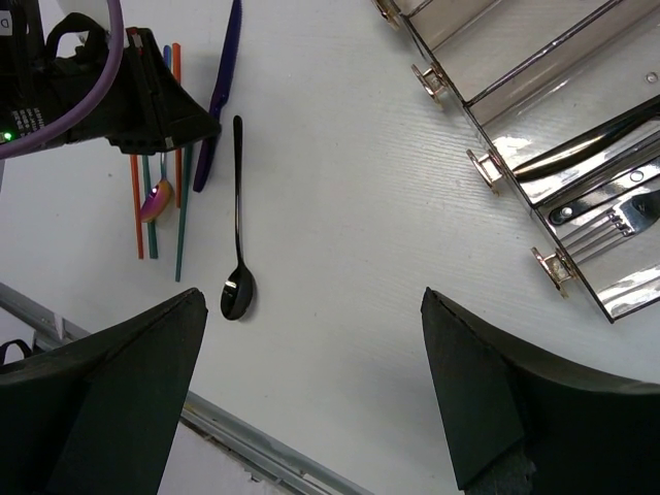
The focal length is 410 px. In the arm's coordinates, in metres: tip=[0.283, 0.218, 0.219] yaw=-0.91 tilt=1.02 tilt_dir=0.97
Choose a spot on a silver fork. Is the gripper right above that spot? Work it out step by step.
Silver fork: pixel (622, 222)
Where the gripper would land: (435, 286)
Gap right in the picture ≈ 0.130 m
Gap up in the picture ≈ 0.046 m
Picture right, in the arm's axes = (cos(yaw), sin(yaw)) = (cos(-0.91), sin(-0.91)) = (0.614, -0.790)
Picture up, in the arm's axes = (-sin(yaw), cos(yaw)) = (0.790, 0.614)
Move = gap right × picture right + gap up × picture up = 0.130 × (0.614, -0.790) + 0.046 × (0.790, 0.614) = (0.116, -0.074) m
New position = tip + move = (0.283, 0.218) + (0.116, -0.074) = (0.399, 0.144) m
Distance to move = √(0.116² + (-0.074)²) = 0.138 m
Lined up (within 0.02 m)? 0.138 ≥ 0.02, so no
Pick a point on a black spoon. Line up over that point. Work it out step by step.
Black spoon: pixel (237, 296)
Where the gripper would land: (435, 286)
Gap right in the picture ≈ -0.190 m
Gap up in the picture ≈ -0.012 m
Picture right, in the arm's axes = (cos(yaw), sin(yaw)) = (cos(-0.91), sin(-0.91)) = (0.614, -0.790)
Picture up, in the arm's axes = (-sin(yaw), cos(yaw)) = (0.790, 0.614)
Move = gap right × picture right + gap up × picture up = -0.190 × (0.614, -0.790) + (-0.012) × (0.790, 0.614) = (-0.126, 0.143) m
New position = tip + move = (0.283, 0.218) + (-0.126, 0.143) = (0.157, 0.361) m
Distance to move = √((-0.126)² + 0.143²) = 0.191 m
Lined up before the move (within 0.02 m)? 0.191 ≥ 0.02, so no
